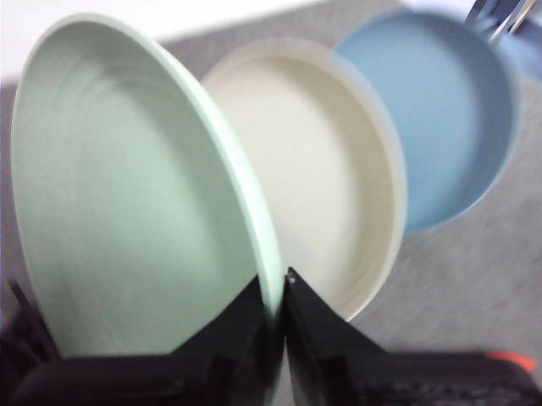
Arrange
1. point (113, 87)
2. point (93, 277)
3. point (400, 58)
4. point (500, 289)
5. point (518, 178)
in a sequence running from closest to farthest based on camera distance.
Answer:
point (113, 87) → point (93, 277) → point (400, 58) → point (500, 289) → point (518, 178)

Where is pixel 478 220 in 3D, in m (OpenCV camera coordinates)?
(0.234, 0.020, 0.450)

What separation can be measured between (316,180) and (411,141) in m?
0.150

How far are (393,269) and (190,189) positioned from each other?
28.3 cm

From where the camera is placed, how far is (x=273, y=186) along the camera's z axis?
30.2 centimetres

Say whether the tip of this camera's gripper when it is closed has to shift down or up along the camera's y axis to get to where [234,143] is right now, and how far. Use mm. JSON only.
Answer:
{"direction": "up", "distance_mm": 45}

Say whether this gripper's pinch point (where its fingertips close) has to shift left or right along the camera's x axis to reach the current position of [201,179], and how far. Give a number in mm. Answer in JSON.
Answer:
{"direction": "left", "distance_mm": 30}

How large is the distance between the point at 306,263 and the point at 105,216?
0.148 m

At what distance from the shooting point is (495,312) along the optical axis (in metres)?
0.379

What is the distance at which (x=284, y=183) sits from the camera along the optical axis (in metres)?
0.296

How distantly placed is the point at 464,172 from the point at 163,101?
0.293 metres

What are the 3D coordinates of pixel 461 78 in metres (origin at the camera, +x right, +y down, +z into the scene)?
(0.167, -0.114, 0.351)

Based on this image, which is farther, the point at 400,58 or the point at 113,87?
the point at 400,58

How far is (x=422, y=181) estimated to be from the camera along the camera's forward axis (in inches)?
14.77

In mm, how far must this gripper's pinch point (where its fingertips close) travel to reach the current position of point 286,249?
164

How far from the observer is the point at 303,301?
0.104m

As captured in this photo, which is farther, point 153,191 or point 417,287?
point 417,287

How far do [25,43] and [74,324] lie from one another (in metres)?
0.373

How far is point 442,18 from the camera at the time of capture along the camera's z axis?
1.128ft

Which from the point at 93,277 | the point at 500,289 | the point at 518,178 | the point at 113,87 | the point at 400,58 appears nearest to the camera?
the point at 113,87

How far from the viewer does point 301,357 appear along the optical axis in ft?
0.295

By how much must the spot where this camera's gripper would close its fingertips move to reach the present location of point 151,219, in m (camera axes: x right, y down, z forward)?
(-0.057, -0.020, 0.043)

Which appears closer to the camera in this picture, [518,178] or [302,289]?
[302,289]

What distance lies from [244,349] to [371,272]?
0.178 meters

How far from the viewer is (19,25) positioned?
416mm

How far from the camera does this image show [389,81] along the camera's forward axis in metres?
0.379

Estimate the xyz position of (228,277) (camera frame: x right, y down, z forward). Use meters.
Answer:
(-0.020, 0.030, 0.155)
